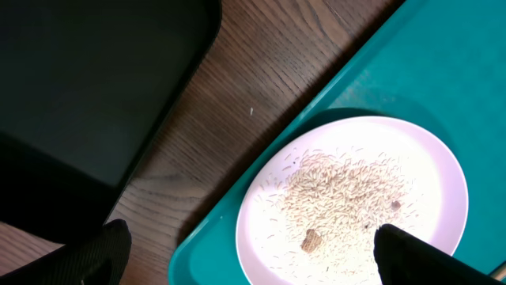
Horizontally, the bowl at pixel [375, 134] is offset from the gripper to the right.
